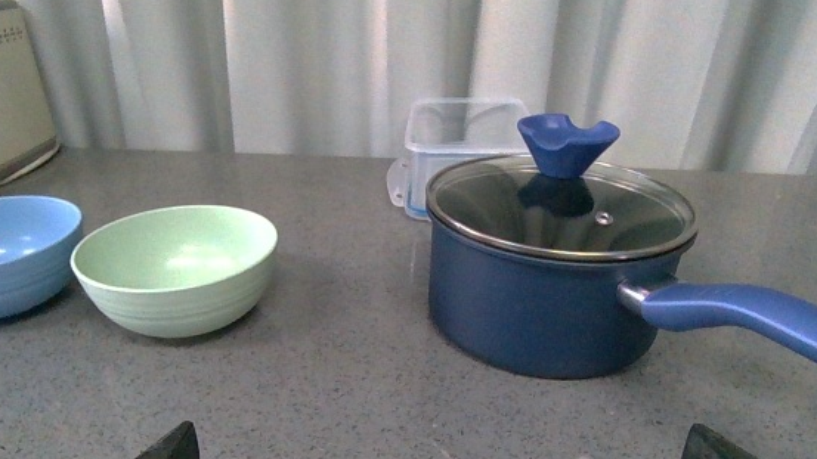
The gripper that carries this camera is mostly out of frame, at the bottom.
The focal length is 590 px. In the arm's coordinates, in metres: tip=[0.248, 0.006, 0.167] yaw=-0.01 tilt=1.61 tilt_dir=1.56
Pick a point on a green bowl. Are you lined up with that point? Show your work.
Green bowl: pixel (179, 270)
Where the gripper would land, going straight down: below the image
Offset right in the image ≈ -0.168 m
Offset up in the image ≈ 0.340 m
Image right, in the arm's axes = (cos(yaw), sin(yaw)) = (cos(-0.01), sin(-0.01)) = (1.000, -0.010)
Image up, in the arm's axes = (-sin(yaw), cos(yaw)) = (0.010, 1.000)
Move = offset right × image right + offset up × image up = -0.168 × (1.000, -0.010) + 0.340 × (0.010, 1.000) = (-0.165, 0.342) m
New position = tip + move = (0.248, 0.006) + (-0.165, 0.342) = (0.083, 0.348) m
Length of the move = √((-0.165)² + 0.342²) = 0.380 m
Lined up (within 0.02 m)? 0.380 ≥ 0.02, so no
